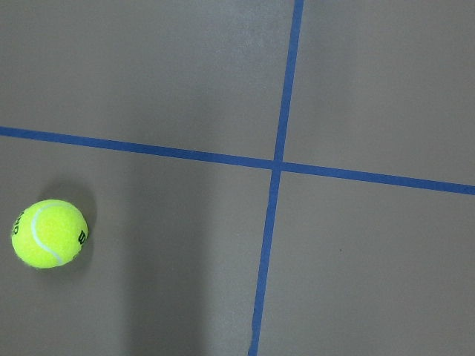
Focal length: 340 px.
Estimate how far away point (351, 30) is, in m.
0.38
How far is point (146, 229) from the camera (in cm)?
38.2
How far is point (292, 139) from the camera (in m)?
0.38
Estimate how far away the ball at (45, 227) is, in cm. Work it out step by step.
Actual size ≈ 6.6 cm
Opposite edges: (34, 204), (64, 264)
Apparent size = sqrt((64 - 34)^2 + (264 - 204)^2) = 67 px
Depth = focal length * actual size / apparent size = 340 * 6.6 / 67 = 33.5 cm
